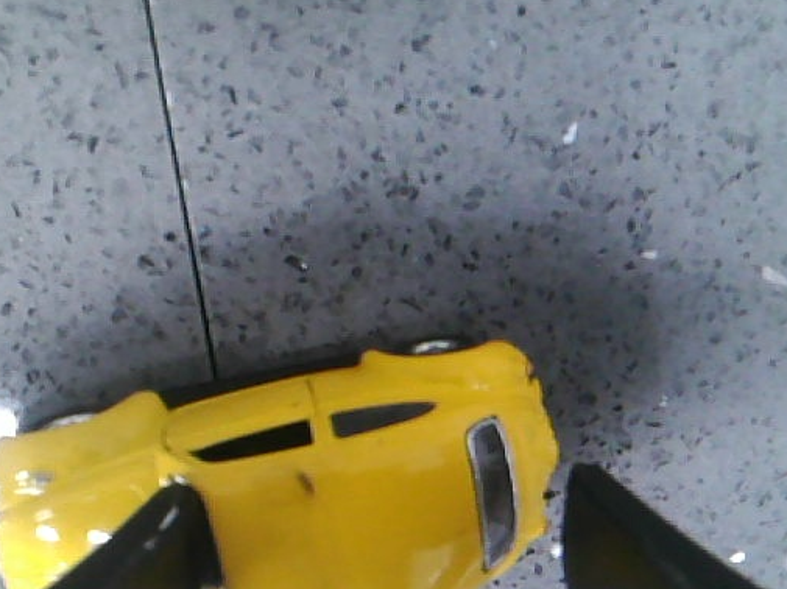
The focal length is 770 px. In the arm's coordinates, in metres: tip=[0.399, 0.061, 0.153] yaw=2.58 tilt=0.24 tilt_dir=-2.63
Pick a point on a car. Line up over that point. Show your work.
Car: pixel (370, 488)
Going straight down, the gripper lands at: (393, 533)
Error right in the picture: about -0.004 m
Error up in the picture: about 0.008 m
Picture right, in the arm's axes = (cos(yaw), sin(yaw)) = (cos(2.58), sin(2.58)) = (-0.846, 0.533)
Picture up, in the arm's axes = (-sin(yaw), cos(yaw)) = (-0.533, -0.846)
Move = error right * picture right + error up * picture up = -0.004 * (-0.846, 0.533) + 0.008 * (-0.533, -0.846) = (-0.001, -0.009) m
Target = tip + move = (0.399, 0.061) + (-0.001, -0.009) = (0.398, 0.052) m
Distance to move = sqrt((-0.001)^2 + (-0.009)^2) = 0.009 m
Lined up already (within 0.02 m)? 0.009 < 0.02, so yes
